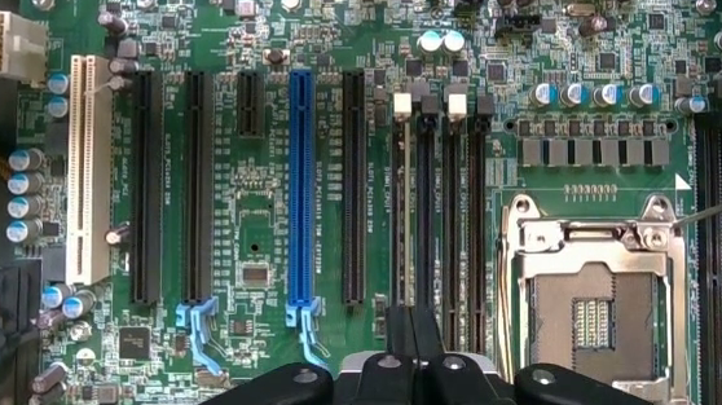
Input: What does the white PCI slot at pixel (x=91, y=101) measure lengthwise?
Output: ~8.5 centimeters
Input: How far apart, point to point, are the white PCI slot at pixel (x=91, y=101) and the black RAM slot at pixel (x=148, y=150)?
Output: ~2.7 centimeters
